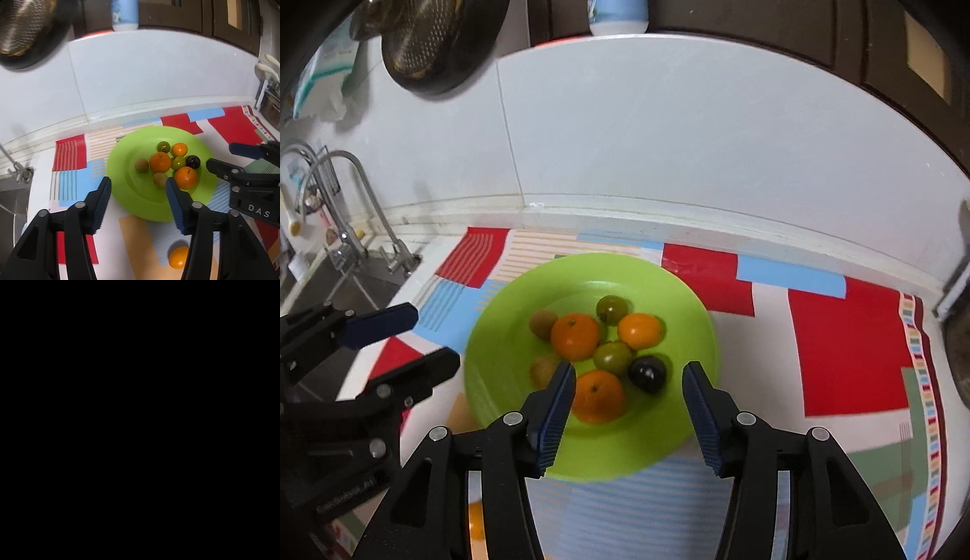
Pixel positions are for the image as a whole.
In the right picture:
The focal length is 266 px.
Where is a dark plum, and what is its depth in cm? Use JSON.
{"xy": [648, 374], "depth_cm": 18.3}
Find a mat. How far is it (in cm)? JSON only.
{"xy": [849, 343], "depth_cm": 21.4}
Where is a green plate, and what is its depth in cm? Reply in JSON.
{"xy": [668, 296], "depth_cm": 24.5}
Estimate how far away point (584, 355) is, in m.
0.201
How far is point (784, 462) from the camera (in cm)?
6.2
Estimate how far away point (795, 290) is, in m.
0.264
